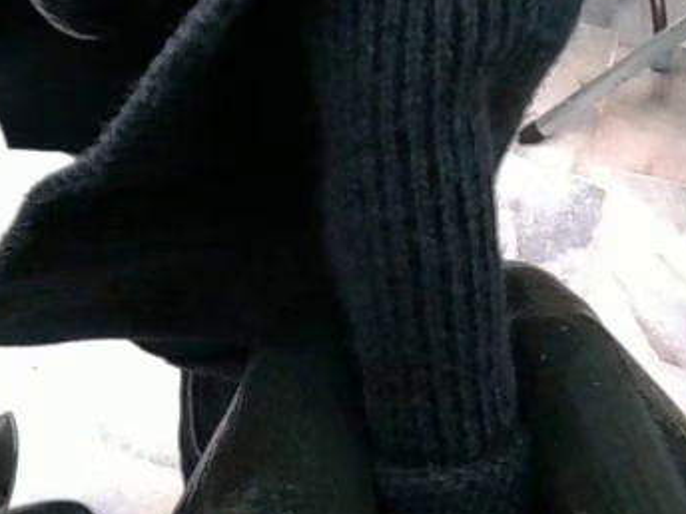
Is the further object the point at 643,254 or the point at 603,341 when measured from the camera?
the point at 643,254

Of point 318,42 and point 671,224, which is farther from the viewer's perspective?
point 671,224

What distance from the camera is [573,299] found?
79mm

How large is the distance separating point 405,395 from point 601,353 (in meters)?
0.019

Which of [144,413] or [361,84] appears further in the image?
[144,413]

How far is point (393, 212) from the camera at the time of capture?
2.38 inches

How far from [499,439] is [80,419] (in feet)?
2.614

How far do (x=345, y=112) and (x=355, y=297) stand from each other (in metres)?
0.014

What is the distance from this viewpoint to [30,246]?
8.0cm

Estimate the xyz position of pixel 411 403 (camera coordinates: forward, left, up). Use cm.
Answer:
(6.4, -0.5, -1.2)

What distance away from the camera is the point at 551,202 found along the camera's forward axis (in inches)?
42.07

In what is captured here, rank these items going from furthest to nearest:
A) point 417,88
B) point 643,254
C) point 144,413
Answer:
1. point 643,254
2. point 144,413
3. point 417,88

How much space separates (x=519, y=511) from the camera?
0.209 ft

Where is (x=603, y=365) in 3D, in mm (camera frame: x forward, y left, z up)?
(68, -22, -9)

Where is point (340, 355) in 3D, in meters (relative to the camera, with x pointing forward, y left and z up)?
(0.072, 0.000, -0.009)

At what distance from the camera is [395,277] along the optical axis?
0.202 ft

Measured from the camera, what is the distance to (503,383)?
65 mm

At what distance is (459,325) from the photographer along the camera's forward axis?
0.204ft

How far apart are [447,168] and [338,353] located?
21 millimetres

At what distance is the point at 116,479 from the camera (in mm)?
771

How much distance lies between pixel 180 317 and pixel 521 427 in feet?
0.161

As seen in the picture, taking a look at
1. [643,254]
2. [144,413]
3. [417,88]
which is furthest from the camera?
[643,254]

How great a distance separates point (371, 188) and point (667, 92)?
1.284 meters
